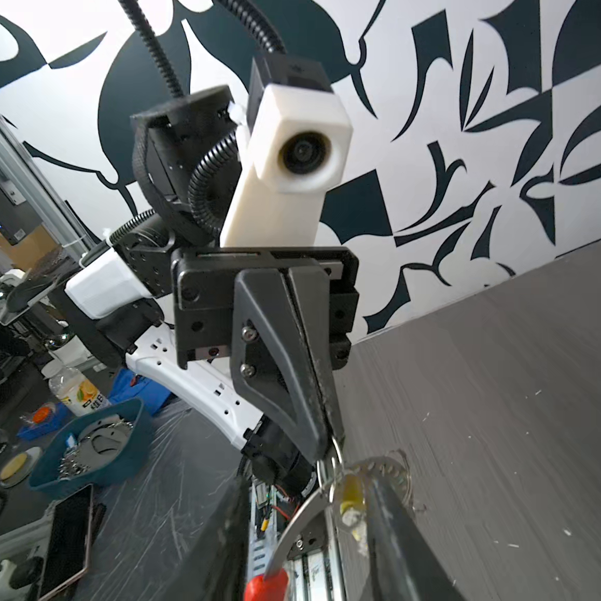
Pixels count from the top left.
Which way should the camera turn, right or left, for the phone to leave the frame before whatever is at the centre of the current view does?

Right

If the photo were rotated a quarter turn clockwise, would the phone end up nearer the bottom or top?

Top

